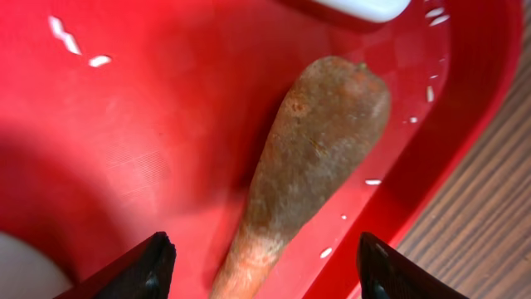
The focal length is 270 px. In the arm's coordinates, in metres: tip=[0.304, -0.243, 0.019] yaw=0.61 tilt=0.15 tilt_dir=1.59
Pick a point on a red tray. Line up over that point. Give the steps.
Red tray: pixel (133, 134)
Spot straight below the gripper: (262, 240)
Error right in the picture ≈ -0.048 m
Error up in the picture ≈ 0.035 m
Picture right, in the arm's axes = (cos(yaw), sin(yaw)) = (cos(0.61), sin(0.61)) = (0.820, 0.573)
Picture up, in the arm's axes = (-sin(yaw), cos(yaw)) = (-0.573, 0.820)
Move = error right × picture right + error up × picture up = -0.048 × (0.820, 0.573) + 0.035 × (-0.573, 0.820) = (-0.059, 0.001) m
Goal = tip + move = (0.304, -0.243) + (-0.059, 0.001) = (0.245, -0.242) m
Length of the move = √((-0.059)² + 0.001²) = 0.059 m
Already lined up (within 0.02 m)? 0.059 ≥ 0.02, so no
